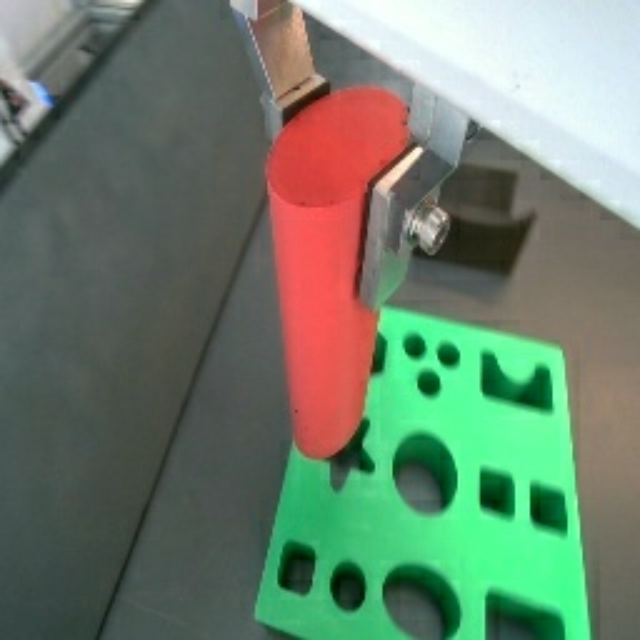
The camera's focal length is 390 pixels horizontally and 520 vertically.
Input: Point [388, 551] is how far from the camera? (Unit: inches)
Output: 11.6 inches
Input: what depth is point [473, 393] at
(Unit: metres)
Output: 0.349 metres
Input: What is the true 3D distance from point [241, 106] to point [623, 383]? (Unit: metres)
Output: 0.518 metres
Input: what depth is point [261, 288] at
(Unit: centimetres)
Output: 47.8 centimetres
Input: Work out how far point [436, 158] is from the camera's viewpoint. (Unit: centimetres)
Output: 12.1 centimetres
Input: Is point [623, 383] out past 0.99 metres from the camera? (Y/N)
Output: N
